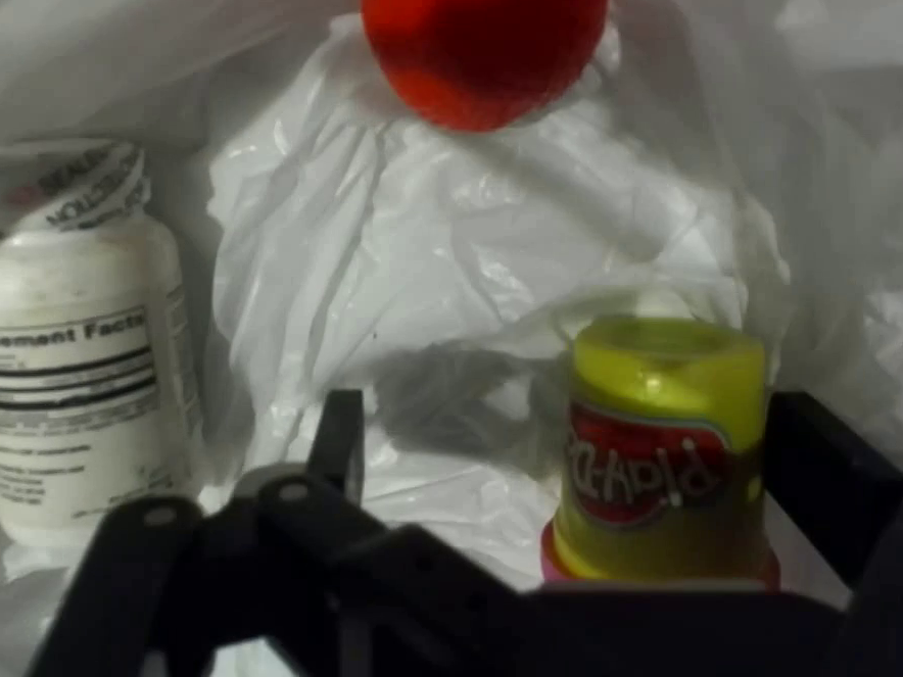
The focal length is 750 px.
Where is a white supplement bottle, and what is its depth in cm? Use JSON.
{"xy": [60, 272], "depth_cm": 14.1}
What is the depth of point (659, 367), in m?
0.140
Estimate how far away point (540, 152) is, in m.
0.160
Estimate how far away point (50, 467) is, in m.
0.150
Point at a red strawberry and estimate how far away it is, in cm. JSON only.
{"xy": [483, 9], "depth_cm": 12.0}
